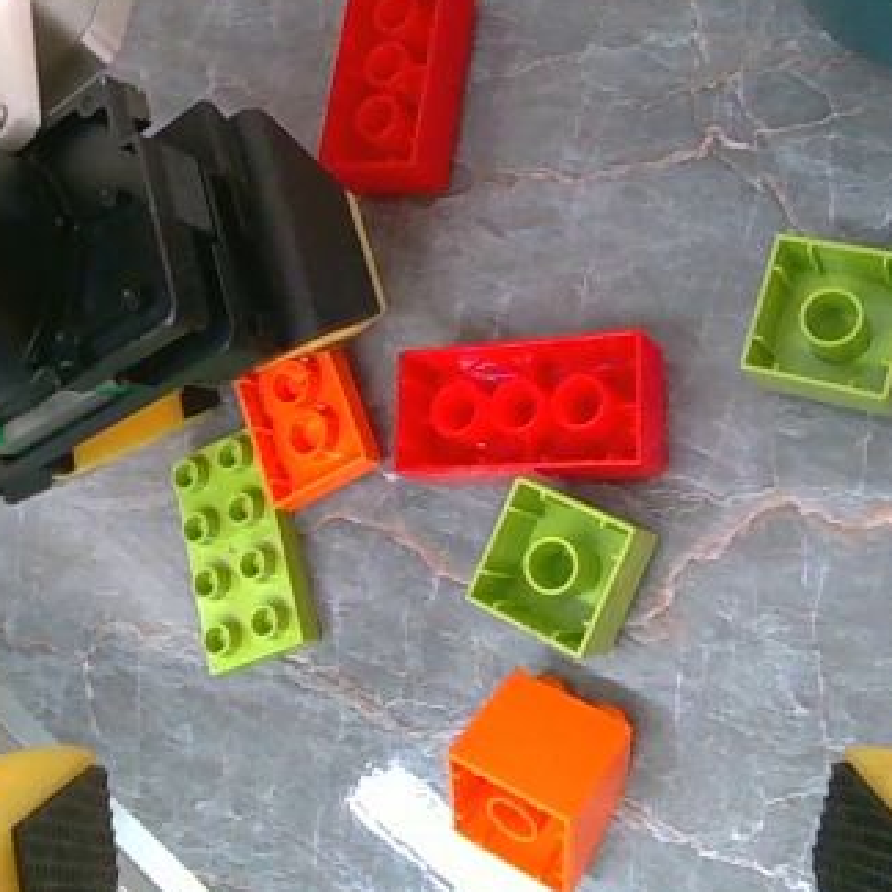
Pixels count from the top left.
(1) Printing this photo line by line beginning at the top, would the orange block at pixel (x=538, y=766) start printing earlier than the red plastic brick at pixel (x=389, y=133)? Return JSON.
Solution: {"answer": "no"}
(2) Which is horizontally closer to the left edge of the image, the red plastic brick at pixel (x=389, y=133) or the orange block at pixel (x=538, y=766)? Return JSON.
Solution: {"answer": "the red plastic brick"}
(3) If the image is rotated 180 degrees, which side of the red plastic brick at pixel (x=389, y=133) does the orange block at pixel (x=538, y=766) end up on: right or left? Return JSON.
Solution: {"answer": "left"}
